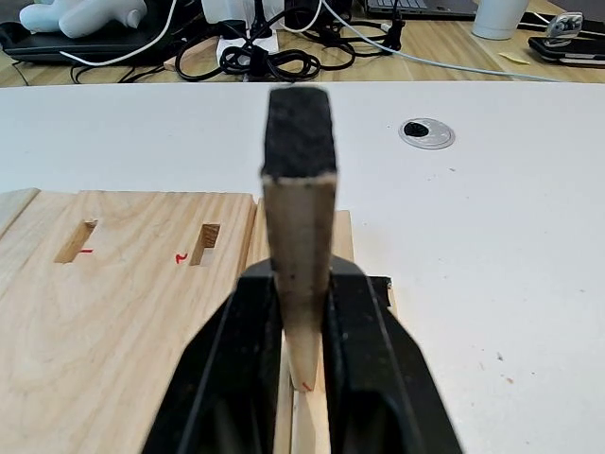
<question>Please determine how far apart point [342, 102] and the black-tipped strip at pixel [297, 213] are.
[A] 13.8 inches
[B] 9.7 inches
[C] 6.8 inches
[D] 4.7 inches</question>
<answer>[A]</answer>
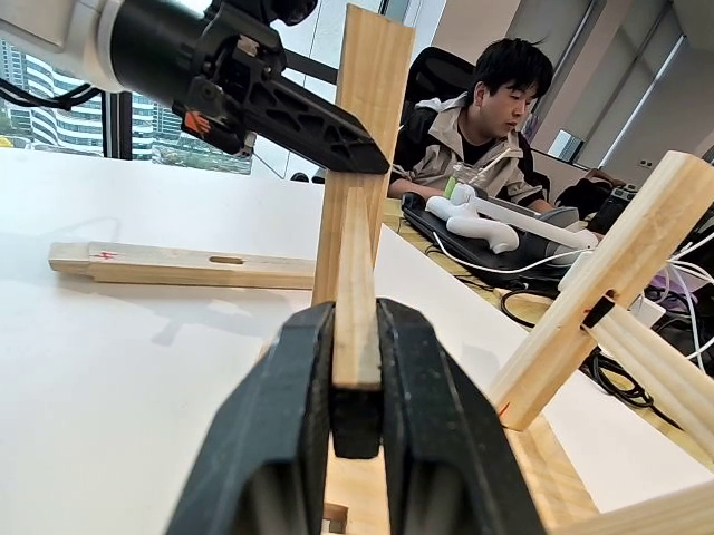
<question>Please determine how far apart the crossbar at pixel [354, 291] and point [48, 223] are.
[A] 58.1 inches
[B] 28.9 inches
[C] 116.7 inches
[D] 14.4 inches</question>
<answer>[D]</answer>
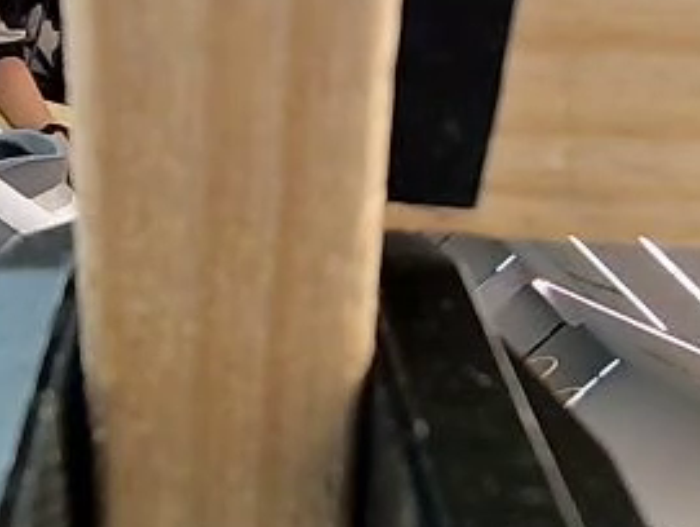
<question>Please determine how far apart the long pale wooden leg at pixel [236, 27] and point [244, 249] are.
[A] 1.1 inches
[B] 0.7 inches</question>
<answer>[B]</answer>
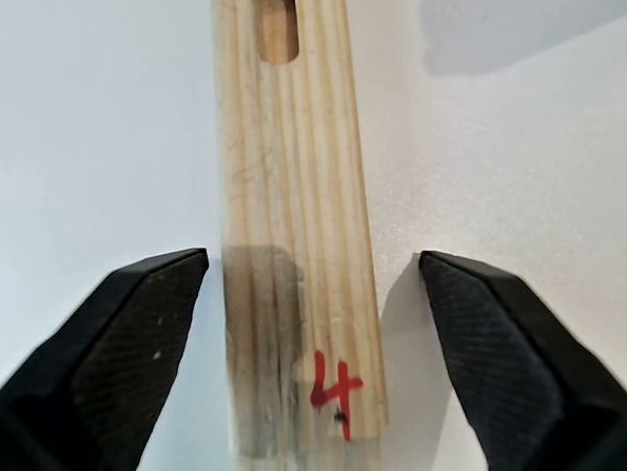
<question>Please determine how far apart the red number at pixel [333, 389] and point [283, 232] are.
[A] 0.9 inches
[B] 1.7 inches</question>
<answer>[B]</answer>
